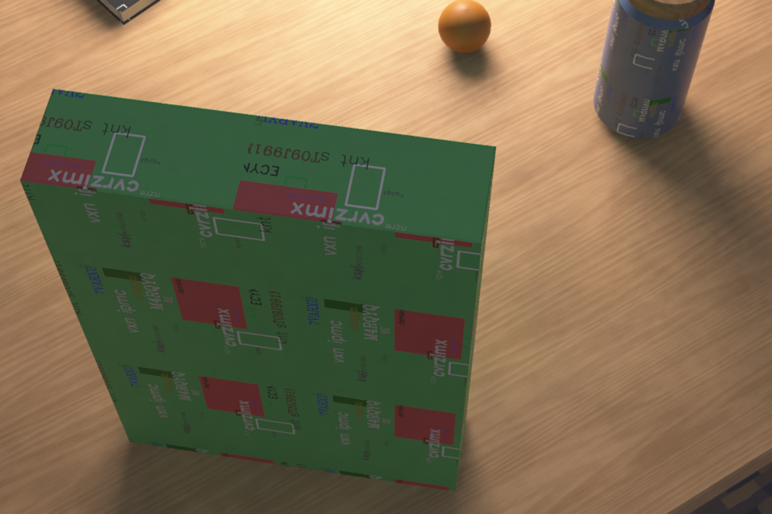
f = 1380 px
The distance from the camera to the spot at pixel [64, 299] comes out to 93.7 cm.
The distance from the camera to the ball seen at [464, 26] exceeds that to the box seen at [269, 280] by 34.5 cm.
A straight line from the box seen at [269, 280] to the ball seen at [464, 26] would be 40.6 cm long.
